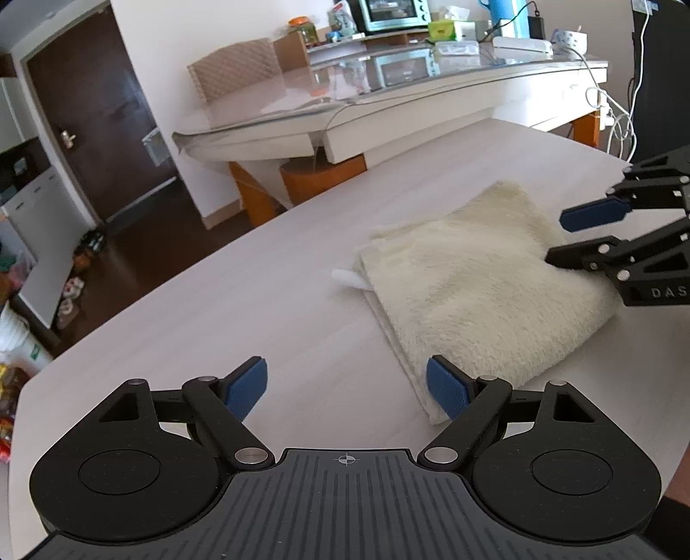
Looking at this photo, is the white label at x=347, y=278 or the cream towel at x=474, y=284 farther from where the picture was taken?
the white label
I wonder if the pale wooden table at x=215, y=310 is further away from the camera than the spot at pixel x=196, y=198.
no
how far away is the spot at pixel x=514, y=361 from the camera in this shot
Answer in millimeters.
144 mm
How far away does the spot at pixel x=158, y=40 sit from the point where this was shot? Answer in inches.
41.3 in
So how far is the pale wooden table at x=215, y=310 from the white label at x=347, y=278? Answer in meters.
0.112 m
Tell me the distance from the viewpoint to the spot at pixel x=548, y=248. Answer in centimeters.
18.5 cm
